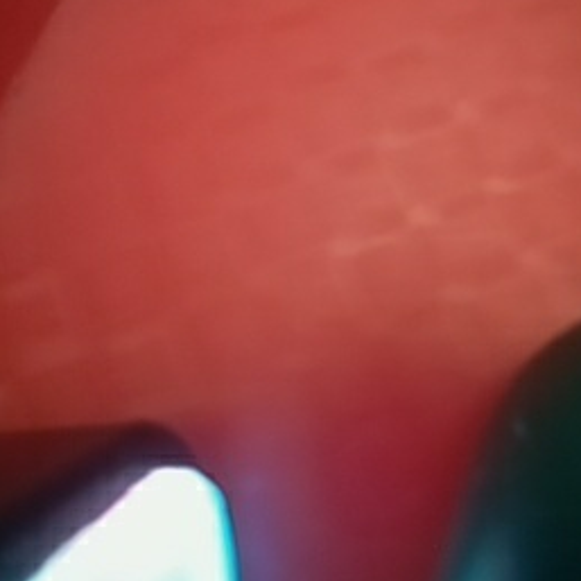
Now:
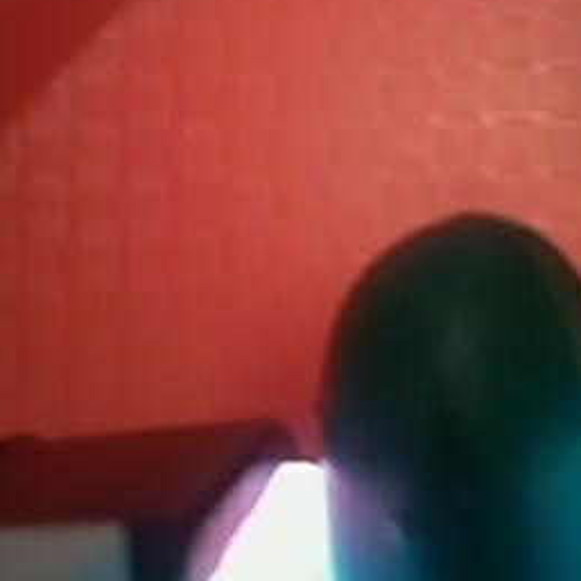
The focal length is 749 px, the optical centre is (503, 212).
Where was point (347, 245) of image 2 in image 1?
[462, 352]
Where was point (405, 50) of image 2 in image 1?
[446, 46]
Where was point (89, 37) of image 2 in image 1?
out of view
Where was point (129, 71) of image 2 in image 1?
[39, 204]
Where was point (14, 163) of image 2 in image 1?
out of view
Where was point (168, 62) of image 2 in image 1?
[96, 171]
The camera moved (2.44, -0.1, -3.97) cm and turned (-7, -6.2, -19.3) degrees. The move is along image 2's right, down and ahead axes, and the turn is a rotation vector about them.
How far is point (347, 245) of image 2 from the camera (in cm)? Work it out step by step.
Match in image 1: (462, 352)
Lens distortion: small
Without the rotation = (462, 352) rotated by (7, 6.2, 19.3) degrees = (514, 253)
Disparity in x = 514 - 347 = 167 px
Pixels from centre = 514 - 503 = 11 px
Depth = (focal length * move right - pixels from centre * move ahead) / disparity = (749 * 2.44 - 11 * (-3.97)) / 167 = (1827.56 - (-43.67)) / 167 = 1871.23 / 167 = 11.2 cm
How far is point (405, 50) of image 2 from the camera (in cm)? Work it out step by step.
Match in image 1: (446, 46)
Lens distortion: small
Without the rotation = (446, 46) rotated by (7, 6.2, 19.3) degrees = (601, -48)
Disparity in x = 601 - 405 = 196 px
Pixels from centre = 601 - 503 = 98 px
Depth = (focal length * move right - pixels from centre * move ahead) / disparity = (749 * 2.44 - 98 * (-3.97)) / 196 = (1827.56 - (-389.06)) / 196 = 2216.62 / 196 = 11.3 cm
